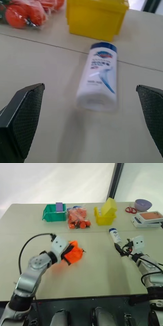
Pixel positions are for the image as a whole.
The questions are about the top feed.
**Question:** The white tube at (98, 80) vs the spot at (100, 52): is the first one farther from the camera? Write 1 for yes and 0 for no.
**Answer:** 0

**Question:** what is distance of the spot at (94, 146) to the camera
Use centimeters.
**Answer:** The camera is 12.9 cm from the spot at (94, 146).

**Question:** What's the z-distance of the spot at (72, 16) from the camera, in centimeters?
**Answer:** About 27.1 cm from the camera.

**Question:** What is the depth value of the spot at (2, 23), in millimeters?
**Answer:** It's roughly 301 mm from the lens.

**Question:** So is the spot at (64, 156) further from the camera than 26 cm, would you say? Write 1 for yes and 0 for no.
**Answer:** 0

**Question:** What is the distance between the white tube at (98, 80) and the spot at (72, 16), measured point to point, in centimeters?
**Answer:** roughly 17.6 cm

